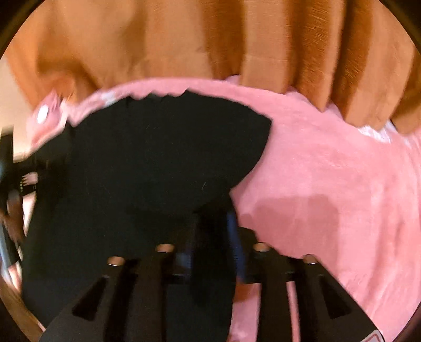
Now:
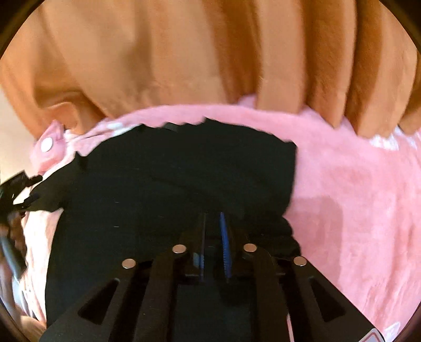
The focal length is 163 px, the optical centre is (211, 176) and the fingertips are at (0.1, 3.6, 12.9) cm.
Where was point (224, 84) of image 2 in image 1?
[211, 60]
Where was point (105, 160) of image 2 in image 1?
[94, 133]
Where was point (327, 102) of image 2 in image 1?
[314, 84]
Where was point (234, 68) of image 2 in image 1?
[221, 46]
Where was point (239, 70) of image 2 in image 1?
[226, 48]
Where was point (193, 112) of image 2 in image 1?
[178, 85]
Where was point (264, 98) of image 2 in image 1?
[248, 74]
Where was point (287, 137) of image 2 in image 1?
[265, 111]
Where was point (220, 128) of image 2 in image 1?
[201, 101]
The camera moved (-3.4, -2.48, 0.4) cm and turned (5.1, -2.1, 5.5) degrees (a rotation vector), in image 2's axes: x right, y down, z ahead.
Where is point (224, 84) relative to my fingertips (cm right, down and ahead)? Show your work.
Same point in image 1: (211, 60)
Lens distortion: too large to triangulate
Depth ≈ 26.6 cm
Right of the camera ≈ 2.3 cm
Down from the camera ≈ -17.1 cm
Offset = (right, down, depth) - fingertips = (2.3, -17.1, 26.6) - (0.1, 3.6, 12.9) = (2.2, -20.7, 13.7) cm
Between the fingers? no
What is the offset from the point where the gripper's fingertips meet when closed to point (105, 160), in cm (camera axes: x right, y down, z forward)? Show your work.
Same point in image 1: (94, 133)
Lens distortion: too large to triangulate
Depth ≈ 24.9 cm
Right of the camera ≈ -19.3 cm
Down from the camera ≈ -2.8 cm
Offset = (right, down, depth) - fingertips = (-19.3, -2.8, 24.9) - (0.1, 3.6, 12.9) = (-19.4, -6.4, 12.0) cm
Between the fingers? no
